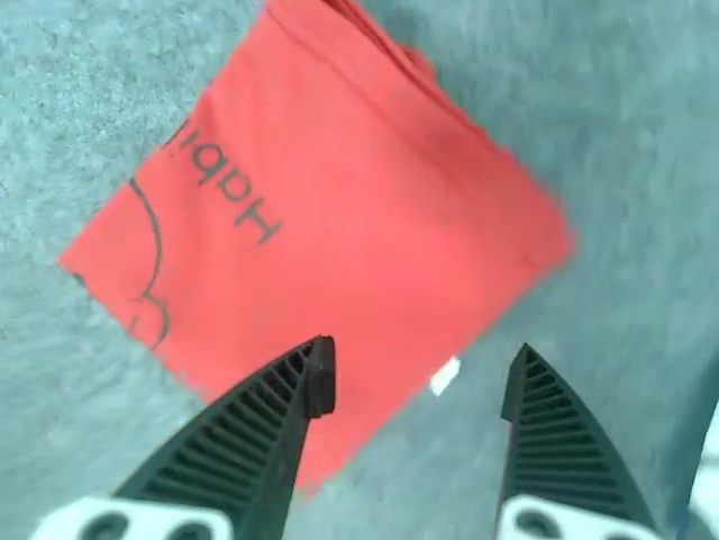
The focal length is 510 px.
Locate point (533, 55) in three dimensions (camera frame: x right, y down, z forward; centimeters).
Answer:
(7.4, -8.8, 21.4)

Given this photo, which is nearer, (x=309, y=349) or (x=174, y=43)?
(x=309, y=349)

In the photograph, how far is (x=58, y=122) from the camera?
0.239 metres

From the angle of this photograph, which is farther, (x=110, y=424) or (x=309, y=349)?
(x=110, y=424)

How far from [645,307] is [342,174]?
144 mm

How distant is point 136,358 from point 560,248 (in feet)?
0.671

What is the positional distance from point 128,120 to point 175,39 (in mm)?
42

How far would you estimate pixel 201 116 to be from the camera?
0.231m

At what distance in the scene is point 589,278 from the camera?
0.222m

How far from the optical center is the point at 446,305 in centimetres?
22.6

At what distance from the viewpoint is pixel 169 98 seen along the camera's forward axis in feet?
0.763

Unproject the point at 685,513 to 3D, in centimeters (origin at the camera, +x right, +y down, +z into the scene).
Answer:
(14.8, 11.1, 22.7)

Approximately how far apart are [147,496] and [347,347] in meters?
0.157

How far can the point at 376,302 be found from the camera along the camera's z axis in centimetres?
23.0

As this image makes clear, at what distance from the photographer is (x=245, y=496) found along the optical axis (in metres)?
0.082

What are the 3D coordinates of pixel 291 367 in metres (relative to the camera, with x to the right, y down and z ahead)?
(-0.015, 0.024, 0.119)

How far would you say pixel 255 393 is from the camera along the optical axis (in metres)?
0.109

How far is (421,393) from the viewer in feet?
0.772

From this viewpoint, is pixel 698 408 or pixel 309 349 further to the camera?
pixel 698 408

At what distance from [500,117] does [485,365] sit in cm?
10.9

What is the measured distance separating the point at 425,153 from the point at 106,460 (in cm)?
21.5
